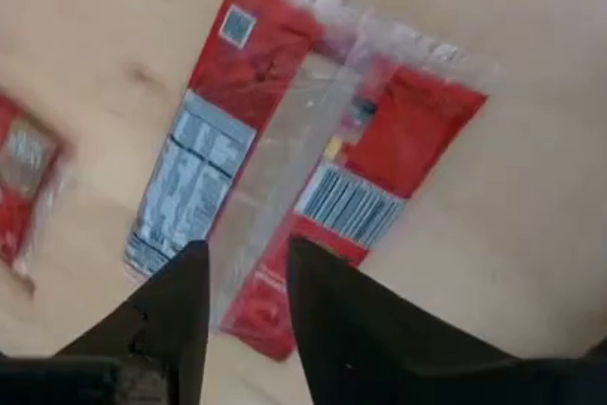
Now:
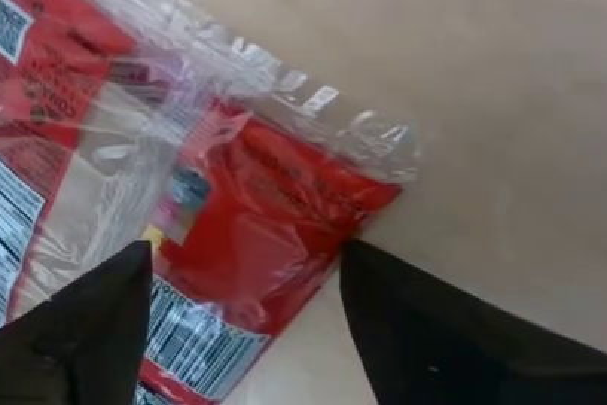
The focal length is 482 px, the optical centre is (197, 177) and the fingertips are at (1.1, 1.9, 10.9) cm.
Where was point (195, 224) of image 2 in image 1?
[366, 130]
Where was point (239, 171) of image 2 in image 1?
[394, 96]
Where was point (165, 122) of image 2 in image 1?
[348, 72]
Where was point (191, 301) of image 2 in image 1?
[361, 181]
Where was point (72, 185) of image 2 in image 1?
[279, 119]
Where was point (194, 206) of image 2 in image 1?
[366, 119]
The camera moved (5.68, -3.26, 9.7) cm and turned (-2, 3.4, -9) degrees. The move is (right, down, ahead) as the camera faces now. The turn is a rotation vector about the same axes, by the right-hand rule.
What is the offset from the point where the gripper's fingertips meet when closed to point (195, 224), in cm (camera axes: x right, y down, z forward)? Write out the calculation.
In image 1: (366, 130)
Lens distortion: small
Corrected for the turn = (366, 130) rotated by (2, -3.4, 9) degrees = (342, 138)
Disparity in x = 342 - 195 = 147 px
Pixels from centre = 342 - 197 = 145 px
Depth = (focal length * move right - pixels from centre * move ahead) / disparity = (482 * 5.68 - 145 * 9.7) / 147 = (2737.76 - 1406.5) / 147 = 1331.26 / 147 = 9.1 cm
Right of the camera = (x - centre x) * depth / focal length = (195 - 197) * 9.1 / 482 = 0.0 cm
Down from the camera = (y - centre y) * depth / focal length = (224 - 177) * 9.1 / 482 = 0.9 cm
Offset = (right, down, depth) - fingertips = (0.0, 0.9, 9.1) - (1.1, 1.9, 10.9) = (-1.1, -1.0, -1.8) cm
Between the fingers? maybe
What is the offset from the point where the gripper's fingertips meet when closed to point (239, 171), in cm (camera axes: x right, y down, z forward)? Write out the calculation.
In image 1: (394, 96)
Lens distortion: small
Corrected for the turn = (394, 96) rotated by (2, -3.4, 9) degrees = (374, 110)
Disparity in x = 374 - 239 = 135 px
Pixels from centre = 374 - 197 = 177 px
Depth = (focal length * move right - pixels from centre * move ahead) / disparity = (482 * 5.68 - 177 * 9.7) / 135 = (2737.76 - 1716.9) / 135 = 1020.86 / 135 = 7.6 cm
Right of the camera = (x - centre x) * depth / focal length = (239 - 197) * 7.6 / 482 = 0.7 cm
Down from the camera = (y - centre y) * depth / focal length = (171 - 177) * 7.6 / 482 = -0.1 cm
Offset = (right, down, depth) - fingertips = (0.7, -0.1, 7.6) - (1.1, 1.9, 10.9) = (-0.4, -2.0, -3.3) cm
Between the fingers? no
